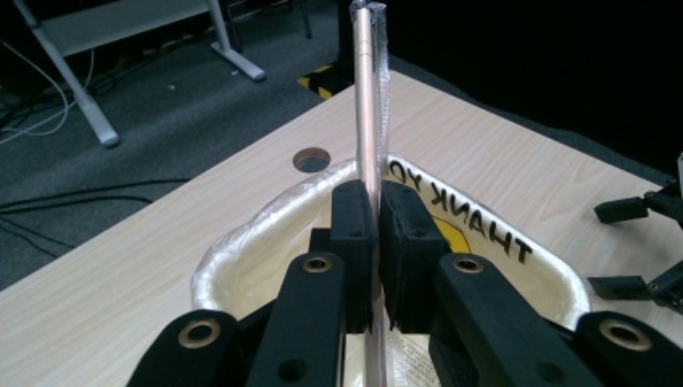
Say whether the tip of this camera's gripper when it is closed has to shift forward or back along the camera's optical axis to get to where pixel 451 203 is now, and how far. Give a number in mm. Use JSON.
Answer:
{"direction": "forward", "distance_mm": 106}

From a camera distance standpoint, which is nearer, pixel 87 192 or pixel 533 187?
pixel 533 187

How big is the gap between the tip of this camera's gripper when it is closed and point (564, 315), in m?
0.12

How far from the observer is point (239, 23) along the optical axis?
2.27 metres

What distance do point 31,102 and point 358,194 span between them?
2271mm

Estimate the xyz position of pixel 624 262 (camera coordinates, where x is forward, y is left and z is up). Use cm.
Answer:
(34.7, -28.3, -6.8)

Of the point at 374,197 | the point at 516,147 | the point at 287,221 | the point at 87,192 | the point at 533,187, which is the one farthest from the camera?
the point at 87,192

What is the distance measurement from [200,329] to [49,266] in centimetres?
41.4

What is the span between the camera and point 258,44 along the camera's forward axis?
6.761ft

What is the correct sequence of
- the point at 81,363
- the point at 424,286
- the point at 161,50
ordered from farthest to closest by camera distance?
the point at 161,50
the point at 81,363
the point at 424,286

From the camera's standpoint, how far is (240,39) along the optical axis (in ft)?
6.92

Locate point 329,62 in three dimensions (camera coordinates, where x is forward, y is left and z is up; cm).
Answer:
(189.3, 6.7, 71.4)

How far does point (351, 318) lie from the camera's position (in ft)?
0.27

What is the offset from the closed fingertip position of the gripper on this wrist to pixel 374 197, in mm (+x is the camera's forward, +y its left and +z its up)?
(-7, 0, 6)

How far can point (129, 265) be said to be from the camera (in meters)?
0.36

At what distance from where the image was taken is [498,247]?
206mm

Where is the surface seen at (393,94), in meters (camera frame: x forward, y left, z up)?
(0.558, -0.083, 0.159)

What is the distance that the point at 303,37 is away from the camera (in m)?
2.10

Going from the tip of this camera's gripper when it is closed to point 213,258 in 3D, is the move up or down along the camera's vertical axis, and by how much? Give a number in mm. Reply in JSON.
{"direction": "down", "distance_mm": 27}

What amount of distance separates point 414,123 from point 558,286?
35.8 cm

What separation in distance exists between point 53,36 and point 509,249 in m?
1.93

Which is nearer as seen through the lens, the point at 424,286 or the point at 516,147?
the point at 424,286

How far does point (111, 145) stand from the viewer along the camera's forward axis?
1461 mm

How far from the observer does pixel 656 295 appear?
0.28 meters

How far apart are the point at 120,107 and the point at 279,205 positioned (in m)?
1.82

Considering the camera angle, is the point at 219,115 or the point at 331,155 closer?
the point at 331,155

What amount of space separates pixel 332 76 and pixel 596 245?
1572 mm
